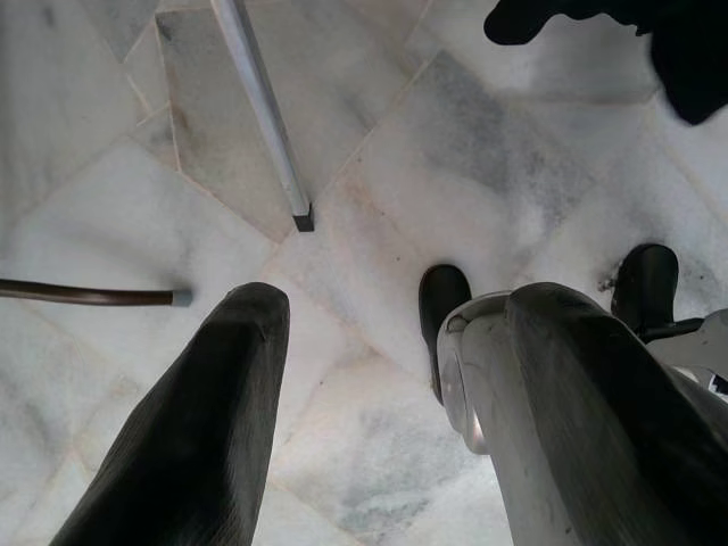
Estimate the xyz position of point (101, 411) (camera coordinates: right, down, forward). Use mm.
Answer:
(-399, 203, 674)

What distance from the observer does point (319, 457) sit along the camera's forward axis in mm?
656

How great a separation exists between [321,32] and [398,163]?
198 mm

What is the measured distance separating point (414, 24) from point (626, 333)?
615 millimetres

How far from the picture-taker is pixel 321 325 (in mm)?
637

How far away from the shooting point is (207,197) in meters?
0.628

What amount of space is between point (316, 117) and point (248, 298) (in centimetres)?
56.5

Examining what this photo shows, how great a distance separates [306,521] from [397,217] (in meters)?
0.459

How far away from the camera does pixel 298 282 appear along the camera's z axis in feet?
2.076

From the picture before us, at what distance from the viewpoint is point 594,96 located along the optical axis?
58.6 centimetres

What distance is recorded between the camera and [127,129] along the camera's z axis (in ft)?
2.048

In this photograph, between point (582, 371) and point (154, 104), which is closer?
point (582, 371)

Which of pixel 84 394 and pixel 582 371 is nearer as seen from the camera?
pixel 582 371

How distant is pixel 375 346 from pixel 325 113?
32.1 cm

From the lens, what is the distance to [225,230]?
2.071 ft

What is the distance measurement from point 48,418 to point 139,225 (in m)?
0.327

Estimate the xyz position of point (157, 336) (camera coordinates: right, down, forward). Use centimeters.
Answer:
(-30.7, 8.9, 65.5)

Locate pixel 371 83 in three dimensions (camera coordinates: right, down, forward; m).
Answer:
(0.000, -0.250, 0.600)

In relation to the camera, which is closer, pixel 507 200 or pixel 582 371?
pixel 582 371

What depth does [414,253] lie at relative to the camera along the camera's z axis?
62.0 cm

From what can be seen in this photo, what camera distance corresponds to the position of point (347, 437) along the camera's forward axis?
2.131ft
